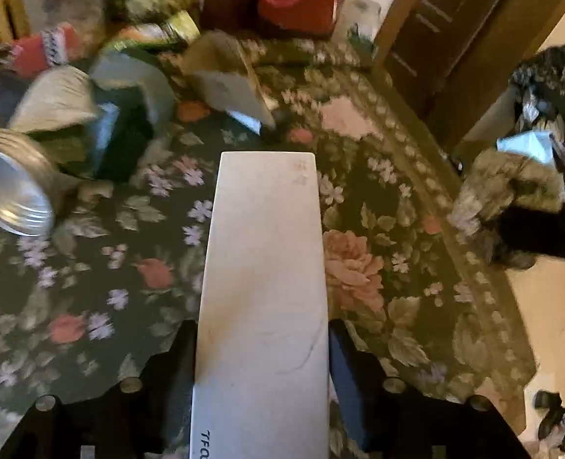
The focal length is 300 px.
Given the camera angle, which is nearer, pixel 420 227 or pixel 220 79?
pixel 220 79

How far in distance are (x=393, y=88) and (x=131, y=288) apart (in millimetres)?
322

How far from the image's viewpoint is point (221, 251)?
12.3 cm

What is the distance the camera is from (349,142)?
235mm

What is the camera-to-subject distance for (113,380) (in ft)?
0.405

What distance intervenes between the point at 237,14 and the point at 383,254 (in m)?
0.290

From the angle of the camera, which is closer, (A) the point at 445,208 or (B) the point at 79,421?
(B) the point at 79,421

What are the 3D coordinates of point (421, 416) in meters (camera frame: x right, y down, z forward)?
(0.037, 0.047, 0.061)

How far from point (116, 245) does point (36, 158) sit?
0.070 metres

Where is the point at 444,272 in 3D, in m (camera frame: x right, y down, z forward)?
(0.122, 0.030, 0.200)

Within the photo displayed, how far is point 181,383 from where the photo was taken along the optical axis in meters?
0.078

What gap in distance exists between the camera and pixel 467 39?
103.1cm

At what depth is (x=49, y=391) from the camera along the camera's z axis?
0.109 metres

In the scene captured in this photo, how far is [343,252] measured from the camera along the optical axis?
0.188 metres

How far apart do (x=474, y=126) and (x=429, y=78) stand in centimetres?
34.8

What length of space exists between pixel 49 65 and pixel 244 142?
205mm

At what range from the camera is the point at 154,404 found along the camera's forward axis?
0.064 m

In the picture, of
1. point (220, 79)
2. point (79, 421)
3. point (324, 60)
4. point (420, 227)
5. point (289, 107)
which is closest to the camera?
point (79, 421)

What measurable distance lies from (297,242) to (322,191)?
0.287 ft

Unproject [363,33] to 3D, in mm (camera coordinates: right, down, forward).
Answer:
(194, -458, 577)

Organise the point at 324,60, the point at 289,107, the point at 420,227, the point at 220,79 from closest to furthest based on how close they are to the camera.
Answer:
the point at 220,79, the point at 420,227, the point at 289,107, the point at 324,60

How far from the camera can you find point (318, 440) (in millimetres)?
84
